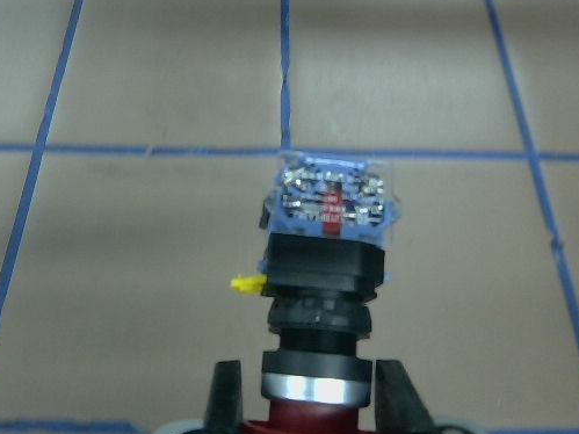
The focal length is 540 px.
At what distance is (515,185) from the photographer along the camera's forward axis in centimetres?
51.6

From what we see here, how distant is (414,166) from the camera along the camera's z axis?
1.706ft

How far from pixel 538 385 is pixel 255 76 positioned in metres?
0.39

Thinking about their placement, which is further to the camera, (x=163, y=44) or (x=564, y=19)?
(x=564, y=19)

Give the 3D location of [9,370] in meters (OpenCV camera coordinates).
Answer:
(-0.216, 0.119, 0.410)

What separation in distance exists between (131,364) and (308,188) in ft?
1.06

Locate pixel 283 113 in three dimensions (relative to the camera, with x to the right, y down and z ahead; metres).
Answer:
(-0.006, -0.105, 0.543)

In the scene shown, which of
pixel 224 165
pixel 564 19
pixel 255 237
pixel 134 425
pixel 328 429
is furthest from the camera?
pixel 564 19

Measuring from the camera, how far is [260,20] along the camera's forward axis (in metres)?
0.60

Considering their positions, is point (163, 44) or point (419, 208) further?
point (163, 44)

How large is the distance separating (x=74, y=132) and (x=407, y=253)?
1.105 ft

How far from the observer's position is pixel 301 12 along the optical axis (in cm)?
61.3

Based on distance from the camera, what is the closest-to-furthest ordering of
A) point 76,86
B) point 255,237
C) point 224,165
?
point 255,237 < point 224,165 < point 76,86

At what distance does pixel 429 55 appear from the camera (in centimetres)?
59.0

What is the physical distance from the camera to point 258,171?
50.9 centimetres

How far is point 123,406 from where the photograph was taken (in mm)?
404

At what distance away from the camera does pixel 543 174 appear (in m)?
0.52

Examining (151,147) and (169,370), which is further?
(151,147)

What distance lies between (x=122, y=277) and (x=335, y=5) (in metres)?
0.40

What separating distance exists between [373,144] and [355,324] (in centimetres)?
40.6

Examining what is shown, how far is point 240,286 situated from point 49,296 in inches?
13.52

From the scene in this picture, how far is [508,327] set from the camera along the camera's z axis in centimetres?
45.0

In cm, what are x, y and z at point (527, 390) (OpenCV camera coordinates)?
(18.3, 13.3, 42.7)
